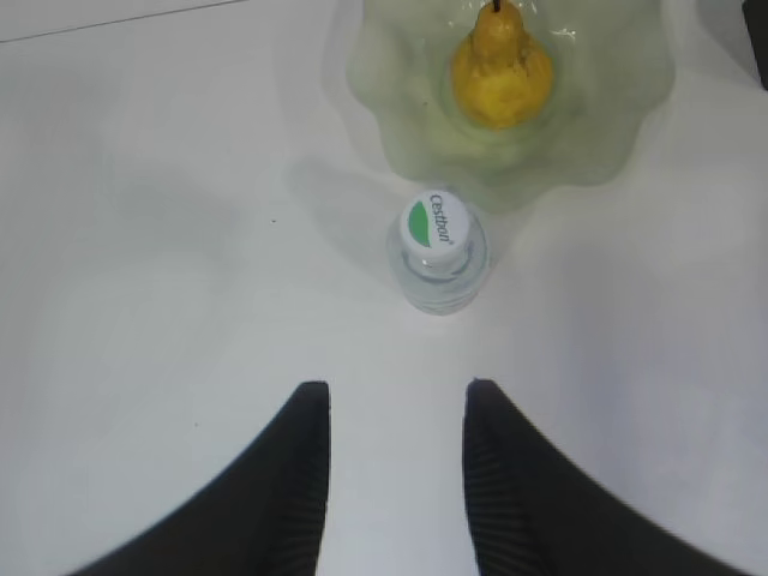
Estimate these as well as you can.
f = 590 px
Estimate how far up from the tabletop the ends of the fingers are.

I'd estimate 31.0 centimetres.

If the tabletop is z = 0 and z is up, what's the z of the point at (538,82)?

Its height is 5.1 centimetres.

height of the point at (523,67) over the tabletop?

It's 6.1 centimetres up.

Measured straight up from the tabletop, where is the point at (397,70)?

It's 2.0 centimetres up.

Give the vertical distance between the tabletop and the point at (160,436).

It's 0.0 centimetres up.

